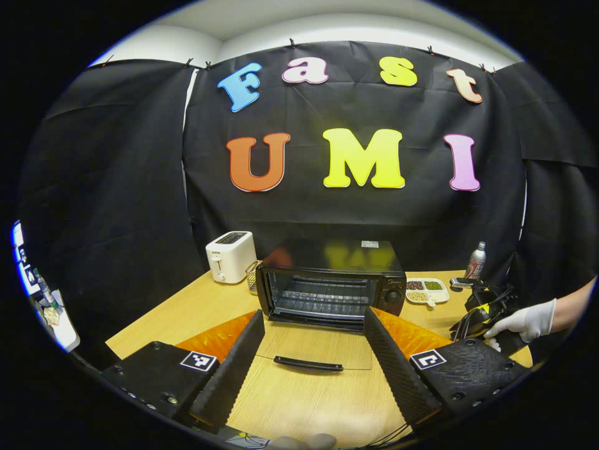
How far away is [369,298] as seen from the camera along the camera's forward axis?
448mm

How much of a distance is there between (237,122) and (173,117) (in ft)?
1.152

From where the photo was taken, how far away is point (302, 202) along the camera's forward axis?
779 mm

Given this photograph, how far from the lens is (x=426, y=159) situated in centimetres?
62.7

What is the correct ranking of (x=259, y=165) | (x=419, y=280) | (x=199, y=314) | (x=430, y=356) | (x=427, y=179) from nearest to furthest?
(x=430, y=356)
(x=199, y=314)
(x=419, y=280)
(x=427, y=179)
(x=259, y=165)

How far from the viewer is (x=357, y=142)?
27.43 inches

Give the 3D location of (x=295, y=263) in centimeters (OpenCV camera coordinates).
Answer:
(-1.0, 9.4, 42.4)

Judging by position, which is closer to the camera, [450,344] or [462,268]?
[450,344]

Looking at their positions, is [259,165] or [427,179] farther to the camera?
[259,165]

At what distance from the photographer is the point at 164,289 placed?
0.754 meters

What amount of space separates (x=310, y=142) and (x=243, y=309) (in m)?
0.716

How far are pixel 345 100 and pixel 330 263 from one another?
2.472ft

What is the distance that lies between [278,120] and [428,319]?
38.56 inches

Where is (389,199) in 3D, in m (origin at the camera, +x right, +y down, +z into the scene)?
(0.339, -0.111, 0.694)

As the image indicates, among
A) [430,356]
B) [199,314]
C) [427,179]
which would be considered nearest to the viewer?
[430,356]

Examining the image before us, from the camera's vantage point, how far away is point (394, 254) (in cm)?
42.7

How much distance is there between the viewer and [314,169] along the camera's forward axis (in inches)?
29.60

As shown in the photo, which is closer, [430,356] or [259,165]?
[430,356]

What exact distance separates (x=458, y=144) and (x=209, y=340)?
37.88 inches

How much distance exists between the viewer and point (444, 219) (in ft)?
2.118

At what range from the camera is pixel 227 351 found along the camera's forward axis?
0.082 meters

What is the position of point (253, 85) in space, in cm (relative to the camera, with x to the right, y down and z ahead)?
(-25.1, -78.3, 73.7)

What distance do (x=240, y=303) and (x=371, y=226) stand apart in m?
0.558
